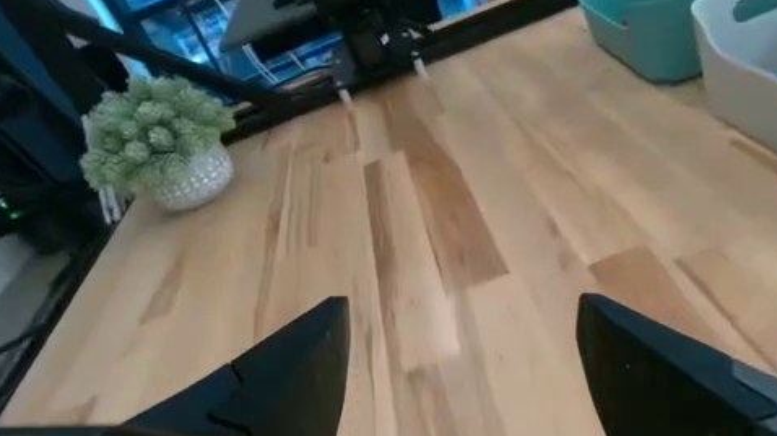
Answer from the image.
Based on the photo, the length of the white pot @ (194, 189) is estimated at 8.7 centimeters.
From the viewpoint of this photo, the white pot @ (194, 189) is 56.3 centimeters away.
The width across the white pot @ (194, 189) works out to 4.3 centimeters.
